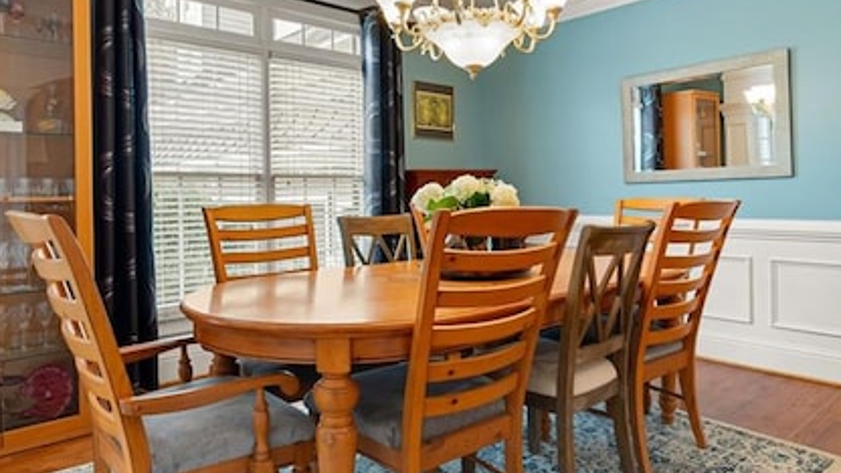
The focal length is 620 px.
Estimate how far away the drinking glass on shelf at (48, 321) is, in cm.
289.3
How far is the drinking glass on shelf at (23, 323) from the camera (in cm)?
284.2
